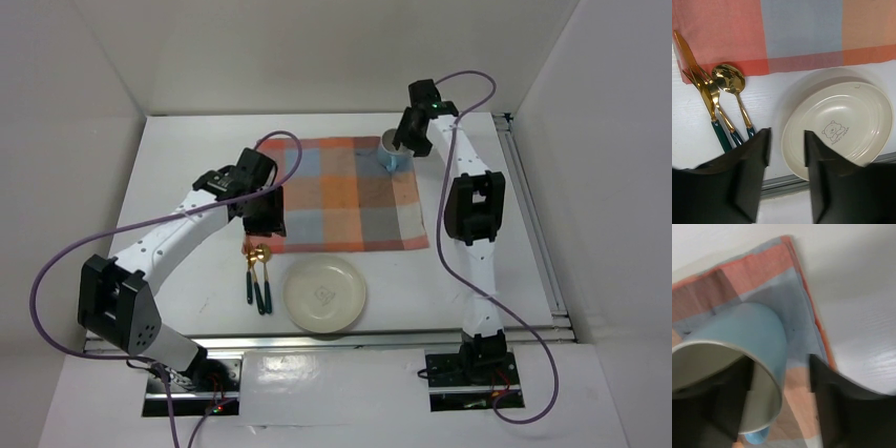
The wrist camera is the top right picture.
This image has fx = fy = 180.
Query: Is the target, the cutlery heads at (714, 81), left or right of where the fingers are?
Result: left
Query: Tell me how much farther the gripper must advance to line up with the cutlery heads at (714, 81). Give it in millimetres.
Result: 94
